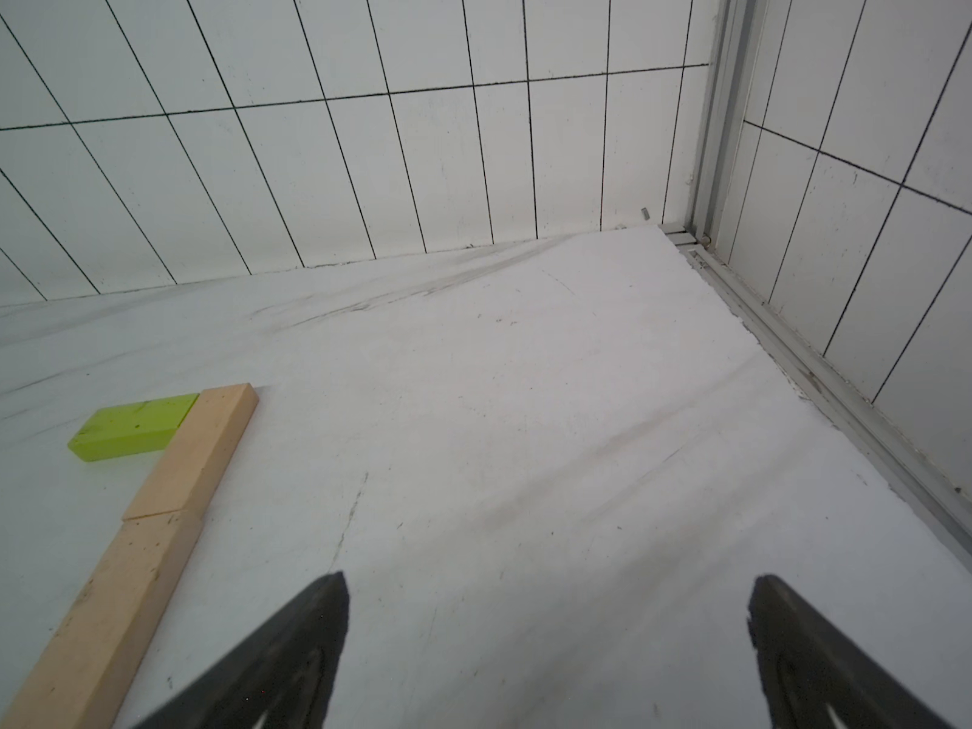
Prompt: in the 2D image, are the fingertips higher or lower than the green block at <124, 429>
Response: lower

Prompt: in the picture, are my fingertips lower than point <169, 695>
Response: no

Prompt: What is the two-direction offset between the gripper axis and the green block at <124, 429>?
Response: left: 24.9 centimeters, then down: 5.1 centimeters

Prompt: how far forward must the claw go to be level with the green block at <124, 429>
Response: roughly 13.3 centimeters

